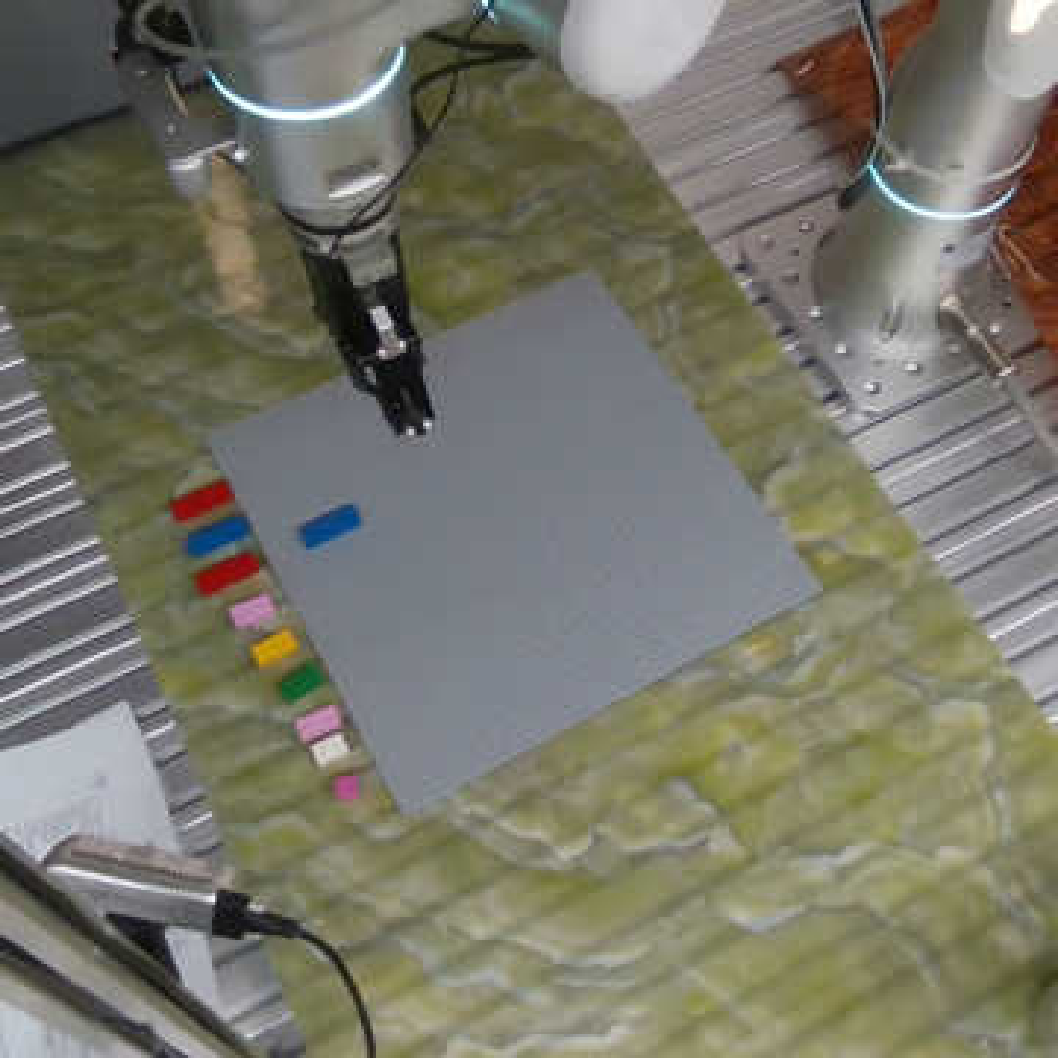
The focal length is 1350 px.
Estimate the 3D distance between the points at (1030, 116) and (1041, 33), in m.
0.10
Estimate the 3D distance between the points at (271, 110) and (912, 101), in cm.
52.4
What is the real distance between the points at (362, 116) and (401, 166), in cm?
5.4
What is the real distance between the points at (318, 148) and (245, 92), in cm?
4.6
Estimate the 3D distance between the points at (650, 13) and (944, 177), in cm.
49.3
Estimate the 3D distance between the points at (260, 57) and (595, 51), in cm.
16.1
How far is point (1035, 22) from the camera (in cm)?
89.4
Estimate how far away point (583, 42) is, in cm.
61.9
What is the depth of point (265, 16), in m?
0.62
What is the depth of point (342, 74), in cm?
66.2
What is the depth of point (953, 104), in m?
0.99
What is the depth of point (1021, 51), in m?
0.92
